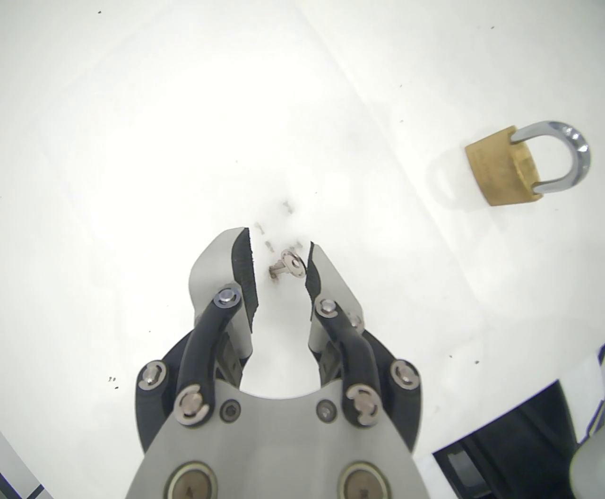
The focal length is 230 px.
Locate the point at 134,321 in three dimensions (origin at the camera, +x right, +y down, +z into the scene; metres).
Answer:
(-0.114, 0.052, 0.167)

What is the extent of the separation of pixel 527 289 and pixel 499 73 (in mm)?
156

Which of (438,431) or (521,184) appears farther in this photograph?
(438,431)

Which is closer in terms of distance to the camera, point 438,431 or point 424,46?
point 424,46

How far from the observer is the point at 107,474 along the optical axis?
0.18 metres

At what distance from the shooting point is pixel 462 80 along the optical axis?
142mm

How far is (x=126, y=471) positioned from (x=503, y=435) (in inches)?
26.63

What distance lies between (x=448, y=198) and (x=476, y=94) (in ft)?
0.24

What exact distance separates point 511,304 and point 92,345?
32.3cm

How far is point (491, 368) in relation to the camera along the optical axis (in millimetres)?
163

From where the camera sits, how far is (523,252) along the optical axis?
0.504 ft

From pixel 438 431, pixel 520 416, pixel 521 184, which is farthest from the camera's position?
pixel 520 416

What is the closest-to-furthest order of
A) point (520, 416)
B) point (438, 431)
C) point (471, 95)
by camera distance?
point (471, 95) → point (438, 431) → point (520, 416)

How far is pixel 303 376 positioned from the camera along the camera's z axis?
6.55 inches

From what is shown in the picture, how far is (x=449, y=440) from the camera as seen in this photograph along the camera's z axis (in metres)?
0.17

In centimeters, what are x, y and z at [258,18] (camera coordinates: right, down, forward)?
(-1.9, -15.8, 14.2)

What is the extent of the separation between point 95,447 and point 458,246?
0.34 metres

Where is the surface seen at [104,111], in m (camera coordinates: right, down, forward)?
(-0.130, -0.100, 0.151)

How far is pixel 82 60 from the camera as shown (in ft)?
0.48

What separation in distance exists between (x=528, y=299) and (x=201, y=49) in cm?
29.6

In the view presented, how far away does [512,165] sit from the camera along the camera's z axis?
120 millimetres

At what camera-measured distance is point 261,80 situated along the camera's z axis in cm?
14.6

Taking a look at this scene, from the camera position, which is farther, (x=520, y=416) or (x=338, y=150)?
(x=520, y=416)
